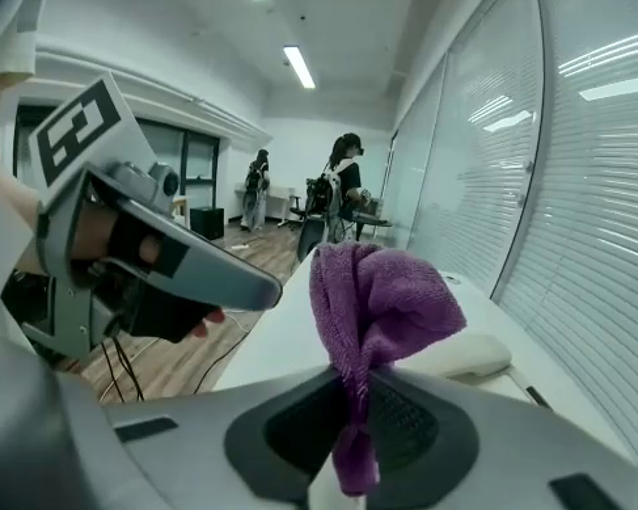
Taking depth into account, what's the distance between the spot at (384, 95) and the spot at (295, 155)? Answer in meters.
Answer:
about 2.25 m
distance from camera to the spot at (307, 134)? Answer in meters.
Answer:
about 3.87 m
So is the spot at (384, 95) further from the camera than 2 m, would you say? Reply YES or NO.
Answer:
YES
I need to know which of the spot at (299, 182) and the spot at (490, 331) is farther from the camera.
Answer:
the spot at (299, 182)
Is the spot at (477, 315) more in the foreground than the spot at (208, 164)? Reply YES or NO.
Answer:
YES
Looking at this photo, what's the depth of the spot at (295, 155)? Answer in meters.
Answer:
about 4.03 m
